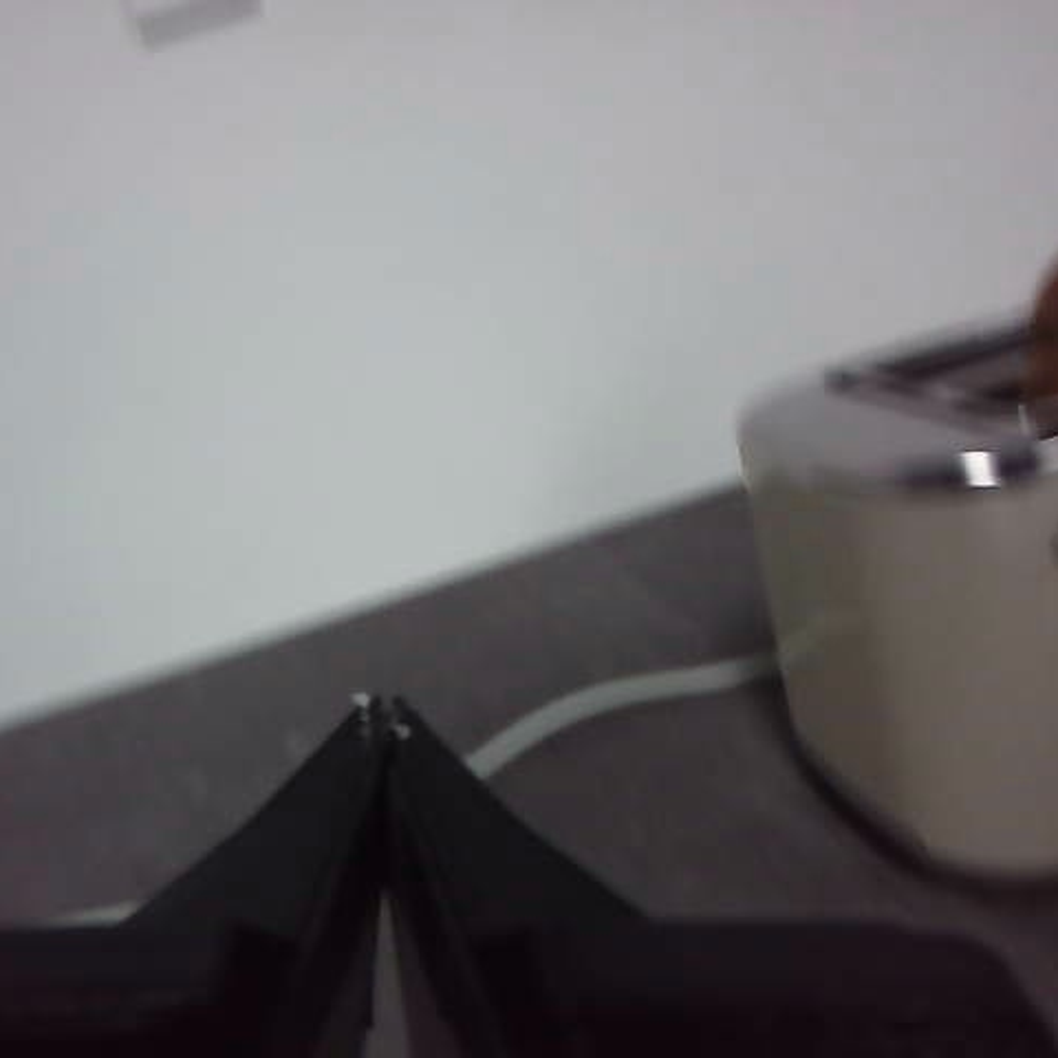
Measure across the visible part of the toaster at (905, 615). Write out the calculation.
True span ≈ 20.1 cm
Endpoints: (905, 351), (905, 843)
Apparent span = 843 − 351 = 492 px
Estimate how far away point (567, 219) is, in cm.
76.4
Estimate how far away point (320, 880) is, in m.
0.086
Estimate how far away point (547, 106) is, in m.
0.738
